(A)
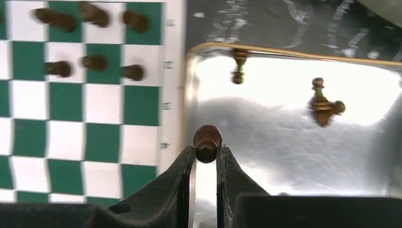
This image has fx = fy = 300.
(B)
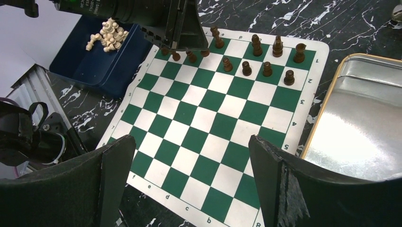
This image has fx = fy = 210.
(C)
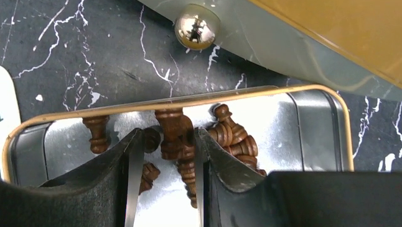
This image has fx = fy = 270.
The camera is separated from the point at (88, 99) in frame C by 0.180 m.
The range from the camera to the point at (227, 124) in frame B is 0.328 m.
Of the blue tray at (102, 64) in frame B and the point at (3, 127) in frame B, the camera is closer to the point at (3, 127) in frame B.
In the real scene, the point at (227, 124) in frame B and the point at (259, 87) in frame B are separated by 0.081 m, point to point.
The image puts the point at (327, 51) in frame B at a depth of 0.319 m.
